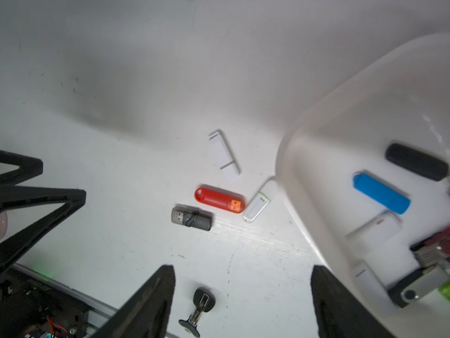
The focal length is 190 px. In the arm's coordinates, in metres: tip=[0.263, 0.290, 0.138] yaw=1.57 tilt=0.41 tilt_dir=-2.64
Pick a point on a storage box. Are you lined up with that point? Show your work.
Storage box: at (300, 176)
Going straight down, the gripper lands at: (260, 202)
Gap right in the picture ~ 0.043 m
Gap up in the picture ~ 0.030 m
Picture right, in the arm's axes = (cos(yaw), sin(yaw)) = (cos(1.57), sin(1.57)) = (0.001, 1.000)
Picture up, in the arm's axes = (-sin(yaw), cos(yaw)) = (-1.000, 0.001)
Move = gap right * picture right + gap up * picture up = 0.043 * (0.001, 1.000) + 0.030 * (-1.000, 0.001) = (-0.030, 0.043) m
Goal = tip + move = (0.263, 0.290) + (-0.030, 0.043) = (0.233, 0.333) m
Distance to move = sqrt((-0.030)**2 + 0.043**2) = 0.052 m
Lined up (within 0.02 m)? 0.052 >= 0.02, so no
